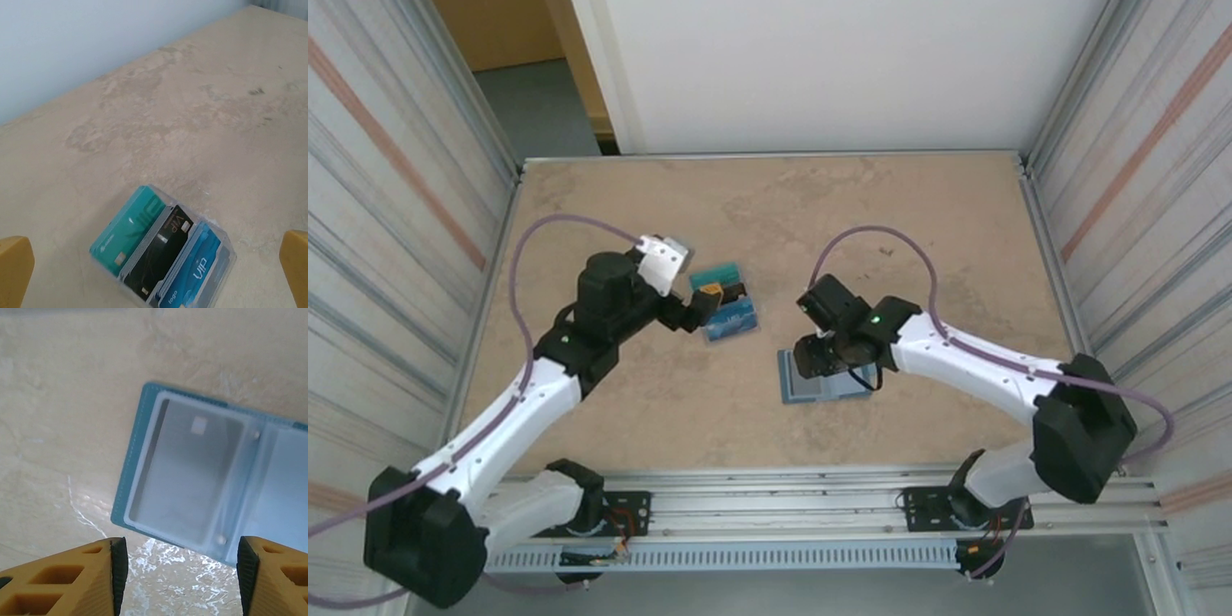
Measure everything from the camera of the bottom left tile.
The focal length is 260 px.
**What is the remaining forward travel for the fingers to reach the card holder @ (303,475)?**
approximately 72 millimeters

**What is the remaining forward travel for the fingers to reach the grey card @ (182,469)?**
approximately 83 millimeters

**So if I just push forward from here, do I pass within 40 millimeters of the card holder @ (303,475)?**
no

